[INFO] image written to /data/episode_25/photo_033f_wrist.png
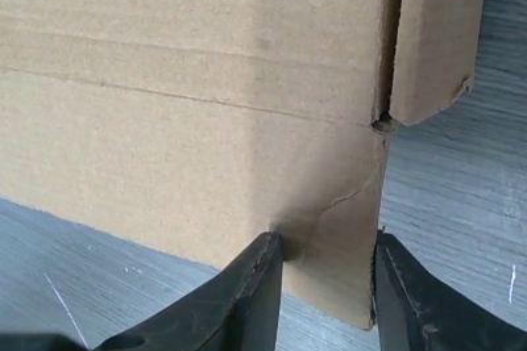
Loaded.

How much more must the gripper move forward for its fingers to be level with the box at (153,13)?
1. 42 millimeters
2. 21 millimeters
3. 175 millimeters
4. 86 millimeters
1.
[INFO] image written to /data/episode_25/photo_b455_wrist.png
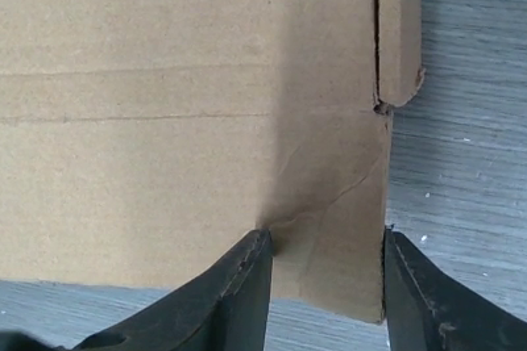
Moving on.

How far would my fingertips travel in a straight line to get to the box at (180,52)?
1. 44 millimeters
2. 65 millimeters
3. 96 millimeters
2.
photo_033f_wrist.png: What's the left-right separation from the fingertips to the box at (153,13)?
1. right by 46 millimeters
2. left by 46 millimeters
2.
